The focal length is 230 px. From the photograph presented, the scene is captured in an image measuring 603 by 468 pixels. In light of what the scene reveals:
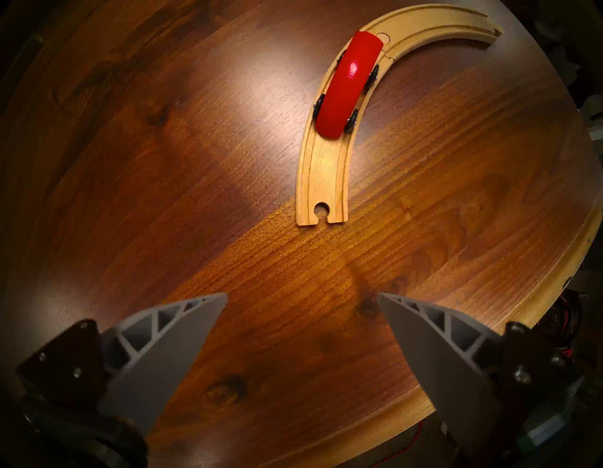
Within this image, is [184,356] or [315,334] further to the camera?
[315,334]

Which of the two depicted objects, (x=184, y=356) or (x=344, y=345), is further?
(x=344, y=345)

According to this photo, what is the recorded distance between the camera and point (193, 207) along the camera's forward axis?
0.615 feet

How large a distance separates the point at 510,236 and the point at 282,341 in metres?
0.233

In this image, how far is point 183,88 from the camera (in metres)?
0.181

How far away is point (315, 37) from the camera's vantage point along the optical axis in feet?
0.584

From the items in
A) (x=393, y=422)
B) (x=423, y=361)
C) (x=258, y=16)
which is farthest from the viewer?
(x=393, y=422)

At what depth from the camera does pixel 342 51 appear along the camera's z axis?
0.551ft

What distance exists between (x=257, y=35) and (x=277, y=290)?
8.90 inches

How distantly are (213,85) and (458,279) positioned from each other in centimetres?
27.4

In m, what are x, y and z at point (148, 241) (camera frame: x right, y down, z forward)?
(-0.134, 0.006, 0.189)

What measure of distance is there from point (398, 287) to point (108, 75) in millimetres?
347

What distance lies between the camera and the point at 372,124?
7.21 inches

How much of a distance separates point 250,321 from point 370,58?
225 mm

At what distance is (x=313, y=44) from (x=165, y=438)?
42.5cm

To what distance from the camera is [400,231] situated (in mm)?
189

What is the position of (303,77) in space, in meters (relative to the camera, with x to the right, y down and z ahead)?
(0.003, -0.132, 0.181)

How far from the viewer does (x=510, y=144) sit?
183 millimetres

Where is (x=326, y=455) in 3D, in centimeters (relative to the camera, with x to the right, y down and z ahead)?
(2.7, 23.0, 20.2)

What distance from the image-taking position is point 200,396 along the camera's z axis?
198 millimetres

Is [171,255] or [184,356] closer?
[184,356]

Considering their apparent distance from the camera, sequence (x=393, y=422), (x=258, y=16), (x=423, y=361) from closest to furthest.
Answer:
(x=423, y=361) < (x=258, y=16) < (x=393, y=422)

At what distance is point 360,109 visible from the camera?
6.80 inches
